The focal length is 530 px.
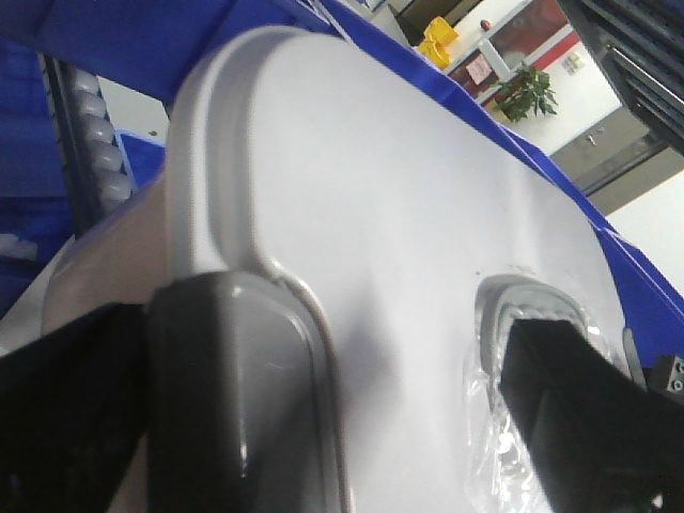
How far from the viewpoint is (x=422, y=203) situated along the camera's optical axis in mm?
172

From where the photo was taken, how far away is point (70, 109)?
0.446 metres

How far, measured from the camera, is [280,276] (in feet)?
0.365

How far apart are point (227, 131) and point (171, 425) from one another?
62 millimetres

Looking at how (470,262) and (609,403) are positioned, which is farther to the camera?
(470,262)

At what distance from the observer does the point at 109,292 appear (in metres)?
0.152

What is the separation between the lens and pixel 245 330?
0.093 m

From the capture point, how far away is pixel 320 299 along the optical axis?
0.388 ft

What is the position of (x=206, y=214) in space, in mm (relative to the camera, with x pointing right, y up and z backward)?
(-25, 4, -108)

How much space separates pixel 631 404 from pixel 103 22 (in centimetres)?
47.5

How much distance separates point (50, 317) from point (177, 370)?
0.382 feet

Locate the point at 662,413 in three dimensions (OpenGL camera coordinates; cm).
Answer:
(4.8, -2.6, -7.6)

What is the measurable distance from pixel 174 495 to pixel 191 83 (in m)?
0.087

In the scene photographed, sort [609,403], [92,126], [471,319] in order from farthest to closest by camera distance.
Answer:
1. [92,126]
2. [471,319]
3. [609,403]

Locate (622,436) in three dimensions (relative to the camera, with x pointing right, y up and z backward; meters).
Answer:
(0.040, -0.028, -0.072)

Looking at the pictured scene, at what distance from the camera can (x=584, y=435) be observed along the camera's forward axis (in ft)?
0.244

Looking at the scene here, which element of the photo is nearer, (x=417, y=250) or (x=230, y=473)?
(x=230, y=473)

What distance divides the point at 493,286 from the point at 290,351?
10.5cm

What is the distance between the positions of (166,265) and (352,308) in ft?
0.146

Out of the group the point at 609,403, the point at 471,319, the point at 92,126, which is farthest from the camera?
the point at 92,126

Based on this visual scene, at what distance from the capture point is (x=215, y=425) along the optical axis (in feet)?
0.284

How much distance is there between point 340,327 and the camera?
0.121 meters

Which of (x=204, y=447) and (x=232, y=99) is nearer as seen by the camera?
(x=204, y=447)
